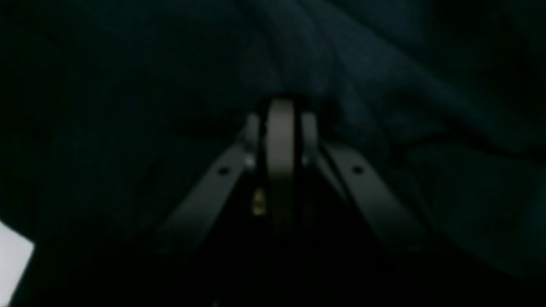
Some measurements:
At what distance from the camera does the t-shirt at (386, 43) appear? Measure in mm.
105
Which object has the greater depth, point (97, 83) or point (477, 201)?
point (97, 83)
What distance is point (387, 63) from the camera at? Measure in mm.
106
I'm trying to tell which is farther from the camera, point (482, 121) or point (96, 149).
point (96, 149)
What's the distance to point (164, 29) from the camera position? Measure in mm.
122
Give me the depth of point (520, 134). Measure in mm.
106
